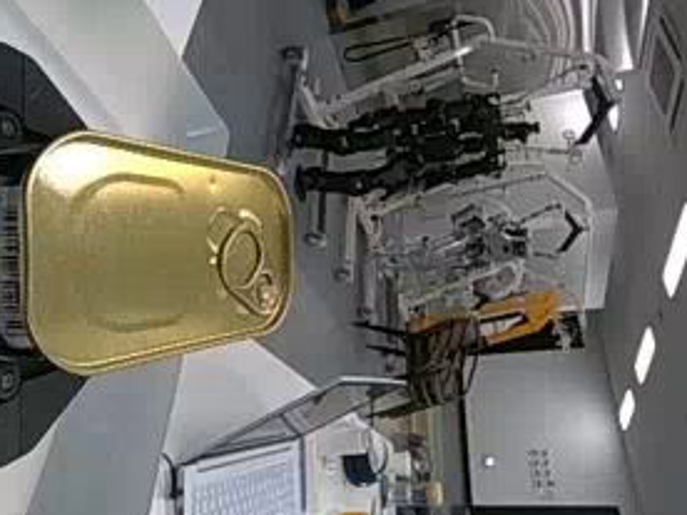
Of the spot at pixel column 207, row 381 and the spot at pixel column 494, row 212, the shallower in depth is the spot at pixel column 207, row 381.
Of the spot at pixel column 441, row 227 and the spot at pixel column 471, row 120, the shallower in depth is the spot at pixel column 471, row 120.
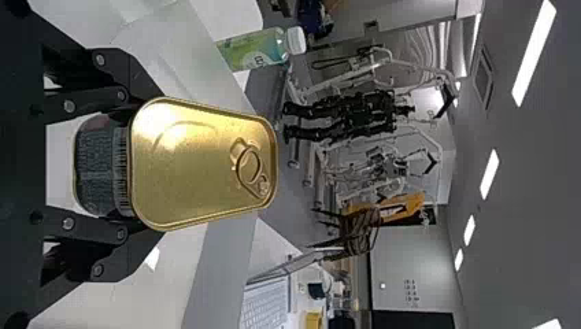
Of the spot at pixel column 526, row 281 and the spot at pixel column 315, row 133, the shallower in depth is the spot at pixel column 315, row 133.
Of the spot at pixel column 221, row 17 and the spot at pixel column 517, row 274, the shallower in depth is the spot at pixel column 221, row 17.
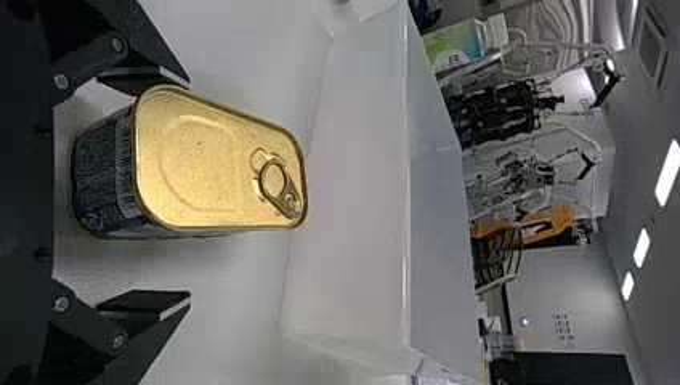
Of the spot at pixel column 225, row 207 and the spot at pixel column 218, row 339, the shallower in depth is the spot at pixel column 225, row 207.
Of the spot at pixel column 174, row 177 and the spot at pixel column 547, row 313, the shallower in depth is the spot at pixel column 174, row 177.
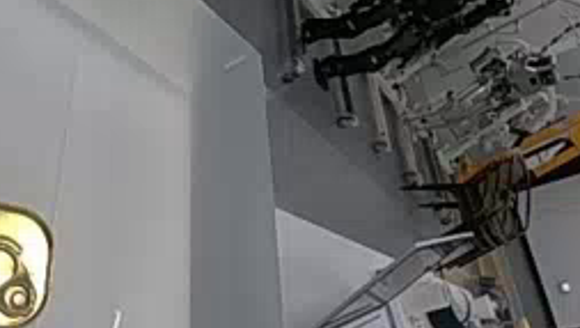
Of the spot at pixel column 202, row 255 and the spot at pixel column 333, row 58, the shallower in depth is the spot at pixel column 202, row 255.
Of the spot at pixel column 246, row 317 and the spot at pixel column 179, row 143, the shallower in depth is the spot at pixel column 246, row 317.
